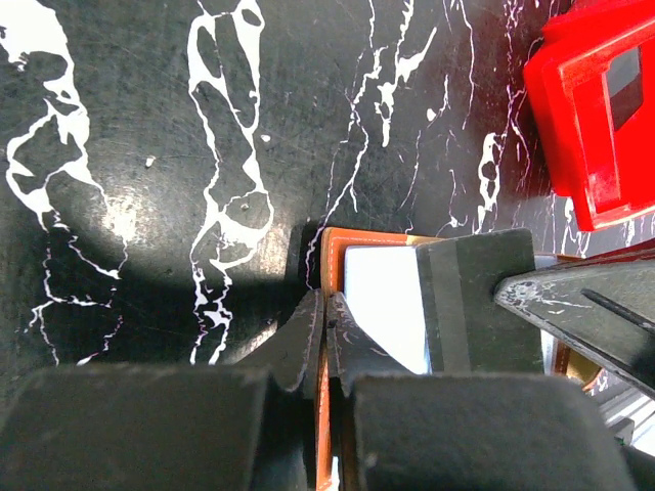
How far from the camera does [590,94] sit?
0.209 metres

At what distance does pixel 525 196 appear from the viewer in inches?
10.30

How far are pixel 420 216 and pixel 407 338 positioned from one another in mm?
59

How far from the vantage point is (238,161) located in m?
0.131

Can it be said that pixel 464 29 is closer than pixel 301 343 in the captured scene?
No

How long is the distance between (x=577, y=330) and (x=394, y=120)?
0.124m

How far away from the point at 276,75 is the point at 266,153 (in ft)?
0.088

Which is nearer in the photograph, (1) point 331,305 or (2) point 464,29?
(1) point 331,305

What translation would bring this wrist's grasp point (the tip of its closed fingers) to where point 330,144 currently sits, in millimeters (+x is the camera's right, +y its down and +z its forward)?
(2, -59, 4)

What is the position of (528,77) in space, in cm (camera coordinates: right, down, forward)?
(11.9, -10.3, 23.6)

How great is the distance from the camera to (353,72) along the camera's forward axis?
15.6 cm

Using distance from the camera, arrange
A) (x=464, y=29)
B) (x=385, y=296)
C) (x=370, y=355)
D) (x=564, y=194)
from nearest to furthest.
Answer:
1. (x=370, y=355)
2. (x=385, y=296)
3. (x=464, y=29)
4. (x=564, y=194)

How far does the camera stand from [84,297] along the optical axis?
0.352 ft

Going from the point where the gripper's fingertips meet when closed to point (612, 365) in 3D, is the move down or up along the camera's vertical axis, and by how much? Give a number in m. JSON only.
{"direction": "down", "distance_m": 0.031}

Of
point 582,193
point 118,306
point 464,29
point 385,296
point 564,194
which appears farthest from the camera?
point 564,194

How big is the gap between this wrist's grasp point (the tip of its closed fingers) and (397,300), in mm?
38

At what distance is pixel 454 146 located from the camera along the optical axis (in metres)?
0.205

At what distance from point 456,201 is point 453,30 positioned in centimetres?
8.4

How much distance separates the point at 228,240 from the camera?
0.433 feet

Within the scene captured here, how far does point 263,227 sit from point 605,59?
0.191 m

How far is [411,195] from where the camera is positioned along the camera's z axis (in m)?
0.188

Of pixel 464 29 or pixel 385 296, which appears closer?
pixel 385 296

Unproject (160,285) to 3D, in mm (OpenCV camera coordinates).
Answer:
(-51, 11, 120)

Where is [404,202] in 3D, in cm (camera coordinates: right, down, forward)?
(3.5, -2.2, 18.5)

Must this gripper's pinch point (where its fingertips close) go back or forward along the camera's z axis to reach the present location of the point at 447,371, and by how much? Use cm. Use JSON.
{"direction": "forward", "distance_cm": 4.0}

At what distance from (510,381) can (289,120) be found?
4.90 inches

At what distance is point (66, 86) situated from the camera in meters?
0.099
